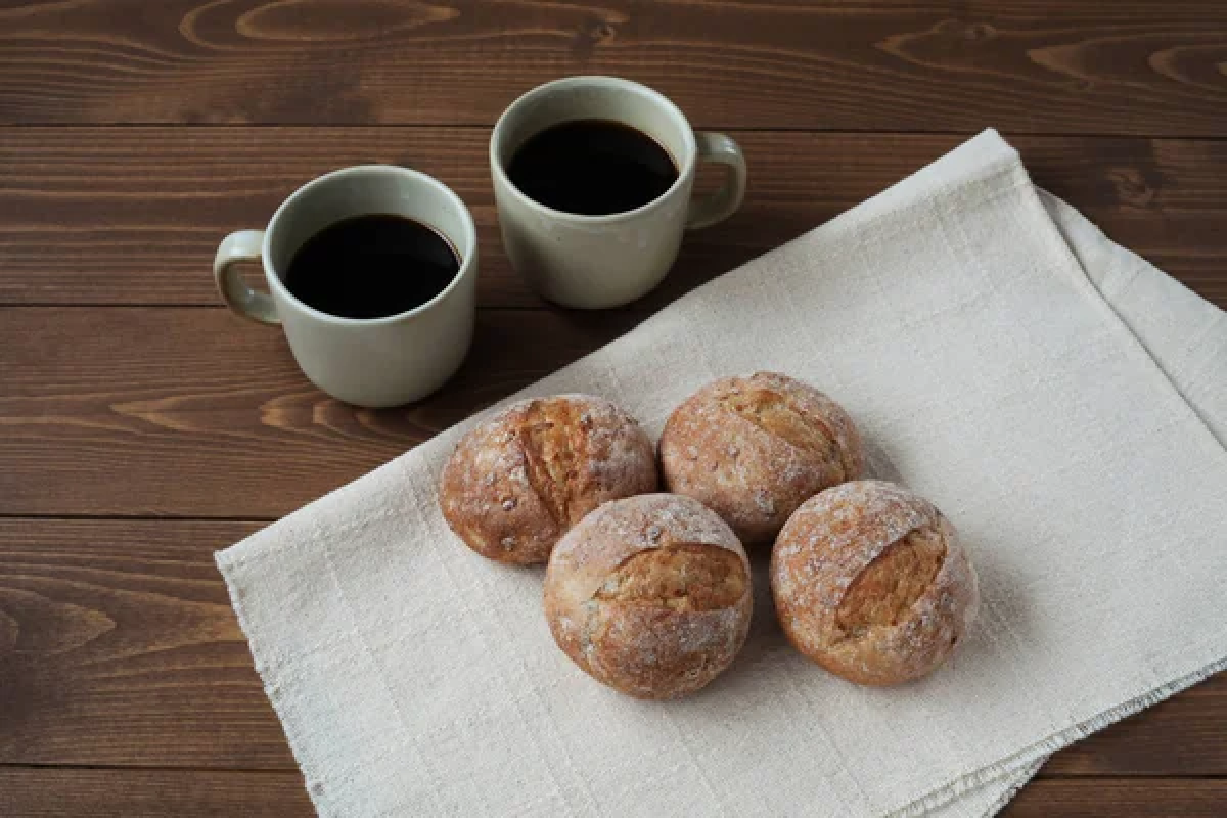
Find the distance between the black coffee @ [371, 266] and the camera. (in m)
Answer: 0.786 meters.
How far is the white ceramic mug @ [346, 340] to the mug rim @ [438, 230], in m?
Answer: 0.068 meters.
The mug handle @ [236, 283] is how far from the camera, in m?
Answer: 0.788 meters.
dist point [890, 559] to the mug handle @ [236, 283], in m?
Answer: 0.283 meters.
